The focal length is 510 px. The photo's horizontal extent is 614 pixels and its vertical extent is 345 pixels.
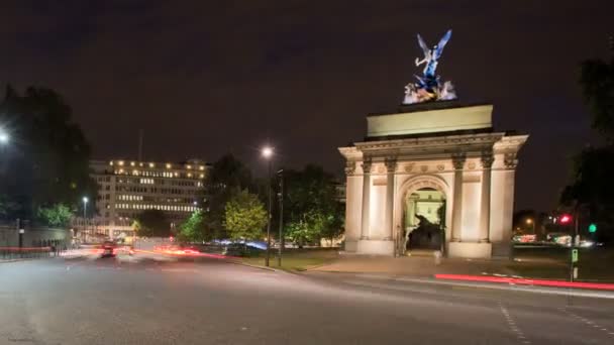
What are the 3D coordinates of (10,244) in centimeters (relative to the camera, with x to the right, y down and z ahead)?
(-3126, 762, 5428)

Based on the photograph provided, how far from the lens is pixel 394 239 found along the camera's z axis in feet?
155

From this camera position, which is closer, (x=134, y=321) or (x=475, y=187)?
(x=134, y=321)

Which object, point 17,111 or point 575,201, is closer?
point 575,201

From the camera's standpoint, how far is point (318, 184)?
69.7 m

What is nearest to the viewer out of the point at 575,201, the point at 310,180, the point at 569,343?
the point at 569,343

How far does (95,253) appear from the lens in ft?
217

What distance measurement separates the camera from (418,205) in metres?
56.4

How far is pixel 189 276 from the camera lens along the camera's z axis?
85.5ft

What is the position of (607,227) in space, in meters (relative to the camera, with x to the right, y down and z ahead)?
(29.01, 5.31, 49.69)

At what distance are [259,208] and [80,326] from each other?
4688 centimetres

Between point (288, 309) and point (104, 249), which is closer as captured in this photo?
point (288, 309)

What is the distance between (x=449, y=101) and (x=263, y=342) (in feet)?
137

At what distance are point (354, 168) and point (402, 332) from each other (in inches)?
1563

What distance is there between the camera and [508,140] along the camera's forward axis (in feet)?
144

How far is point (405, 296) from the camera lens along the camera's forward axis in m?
20.1

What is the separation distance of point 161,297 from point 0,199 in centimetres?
5124

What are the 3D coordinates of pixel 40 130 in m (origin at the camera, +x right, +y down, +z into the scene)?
(-31.07, -4.89, 60.09)

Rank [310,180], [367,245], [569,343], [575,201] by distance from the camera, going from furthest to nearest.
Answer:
1. [310,180]
2. [367,245]
3. [575,201]
4. [569,343]

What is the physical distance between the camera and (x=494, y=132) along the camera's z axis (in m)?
43.5

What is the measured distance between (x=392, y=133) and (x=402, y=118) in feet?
5.73

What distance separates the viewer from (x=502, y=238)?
1710 inches

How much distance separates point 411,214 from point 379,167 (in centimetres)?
941
